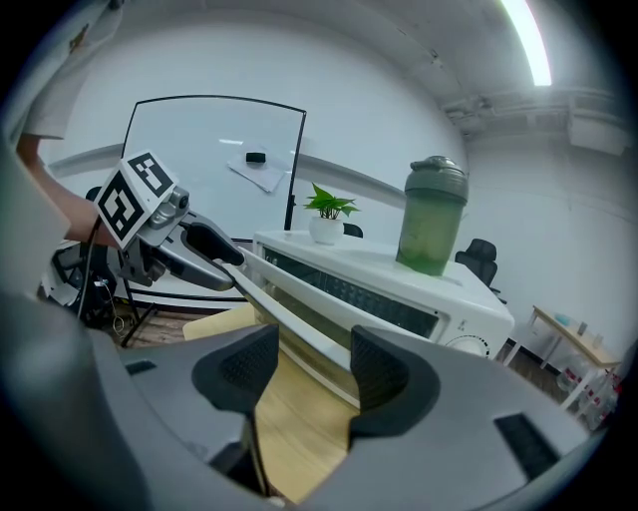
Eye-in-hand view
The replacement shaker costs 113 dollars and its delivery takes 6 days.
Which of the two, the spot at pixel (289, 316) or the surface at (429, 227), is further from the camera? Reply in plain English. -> Seen from the camera, of the spot at pixel (289, 316) and the surface at (429, 227) the further one is the surface at (429, 227).
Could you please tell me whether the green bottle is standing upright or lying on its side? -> The green bottle is standing upright.
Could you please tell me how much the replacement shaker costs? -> The replacement shaker costs 113 dollars.
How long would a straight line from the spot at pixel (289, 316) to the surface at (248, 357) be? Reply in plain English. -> The actual distance between the spot at pixel (289, 316) and the surface at (248, 357) is close to 5.6cm.
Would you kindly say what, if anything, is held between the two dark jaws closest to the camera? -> Nothing, they are empty.
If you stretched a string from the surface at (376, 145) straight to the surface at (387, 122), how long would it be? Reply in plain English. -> The actual distance between the surface at (376, 145) and the surface at (387, 122) is close to 33.2cm.
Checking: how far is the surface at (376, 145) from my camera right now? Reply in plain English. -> The estimated depth of the surface at (376, 145) from the camera is 117.5cm.
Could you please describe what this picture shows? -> A wide-angle view of a white room shows a gripper's open jaws in front of a white oven-like appliance with a green bottle and a potted plant on top, while a second gripper with black-and-white markers reaches in from the left near a whiteboard.
